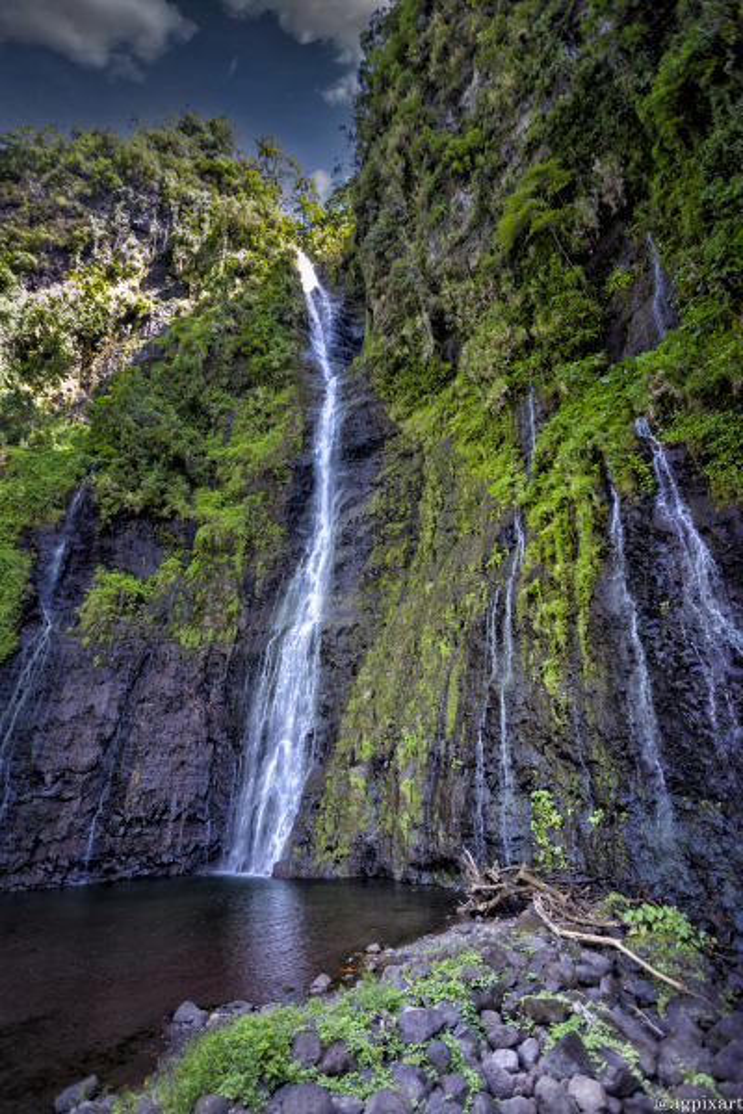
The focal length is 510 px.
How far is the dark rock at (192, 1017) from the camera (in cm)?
539.3
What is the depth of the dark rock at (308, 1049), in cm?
402.7
